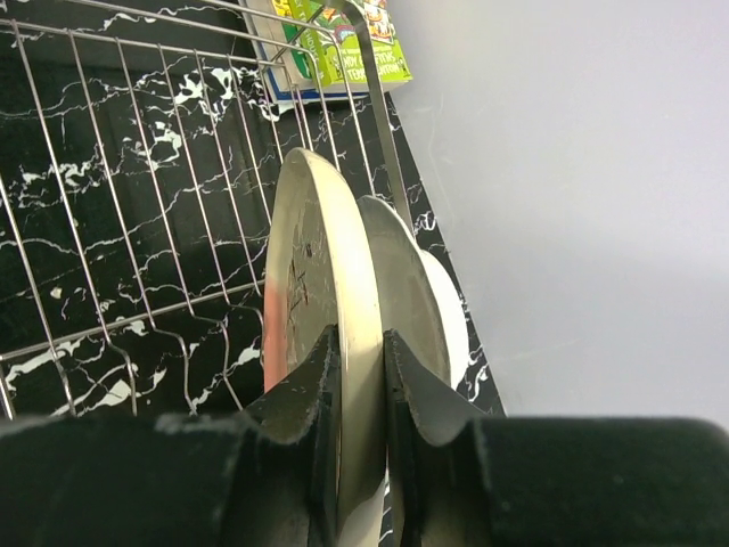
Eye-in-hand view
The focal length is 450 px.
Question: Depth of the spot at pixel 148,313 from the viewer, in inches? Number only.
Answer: 13.1

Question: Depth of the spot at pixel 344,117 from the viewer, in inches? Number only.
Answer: 20.2

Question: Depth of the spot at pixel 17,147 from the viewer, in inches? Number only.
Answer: 11.2

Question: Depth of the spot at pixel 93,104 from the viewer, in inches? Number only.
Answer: 12.5

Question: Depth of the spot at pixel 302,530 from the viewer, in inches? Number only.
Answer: 2.5

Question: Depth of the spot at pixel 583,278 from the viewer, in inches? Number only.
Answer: 21.6

